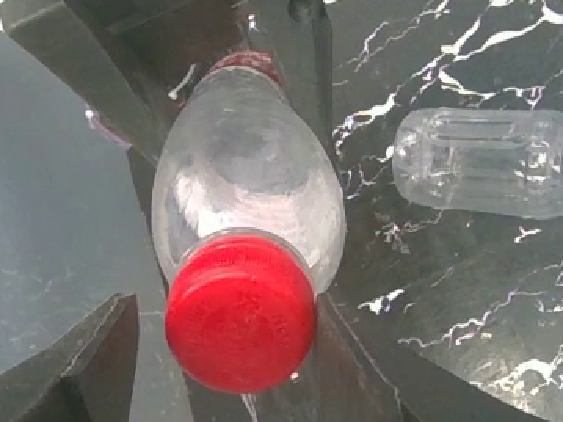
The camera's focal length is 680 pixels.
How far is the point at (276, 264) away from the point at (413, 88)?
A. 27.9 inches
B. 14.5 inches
B
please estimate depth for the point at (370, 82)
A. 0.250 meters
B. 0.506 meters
B
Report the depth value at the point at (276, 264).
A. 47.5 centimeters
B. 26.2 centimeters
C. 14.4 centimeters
C
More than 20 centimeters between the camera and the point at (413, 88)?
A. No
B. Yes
B
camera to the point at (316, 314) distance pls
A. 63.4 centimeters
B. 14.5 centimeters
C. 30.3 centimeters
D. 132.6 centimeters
B
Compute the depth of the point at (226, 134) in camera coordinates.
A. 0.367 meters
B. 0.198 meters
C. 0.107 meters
B
